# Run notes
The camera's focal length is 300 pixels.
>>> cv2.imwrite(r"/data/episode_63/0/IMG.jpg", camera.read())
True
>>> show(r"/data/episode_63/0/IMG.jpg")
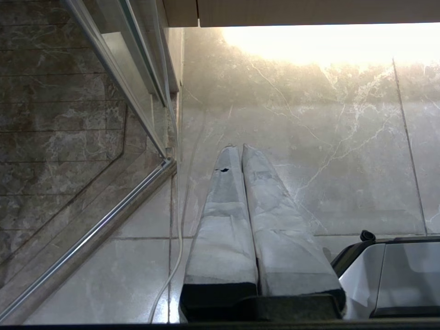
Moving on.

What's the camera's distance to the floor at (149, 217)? Seen from the camera, the floor at (149, 217) lies at a depth of 26.8 in.
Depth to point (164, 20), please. In camera coordinates, point (164, 20) has a depth of 21.7 in.
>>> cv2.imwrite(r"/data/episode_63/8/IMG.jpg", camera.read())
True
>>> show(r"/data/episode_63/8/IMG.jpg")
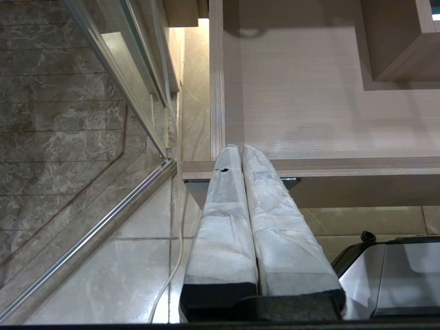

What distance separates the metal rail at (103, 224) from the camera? Relative to the camera, the metal rail at (103, 224) sits at a depth of 24.9 in.
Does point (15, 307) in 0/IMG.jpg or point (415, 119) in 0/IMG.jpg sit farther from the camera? Checking point (15, 307) in 0/IMG.jpg against point (415, 119) in 0/IMG.jpg, the farther from the camera turns out to be point (415, 119) in 0/IMG.jpg.
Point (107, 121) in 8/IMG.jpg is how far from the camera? From the lens, point (107, 121) in 8/IMG.jpg is about 28.5 in away.
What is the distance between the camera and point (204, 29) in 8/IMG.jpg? From the lens, point (204, 29) in 8/IMG.jpg is about 32.4 in away.
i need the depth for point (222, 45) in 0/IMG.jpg The camera is separated from point (222, 45) in 0/IMG.jpg by 32.1 in.
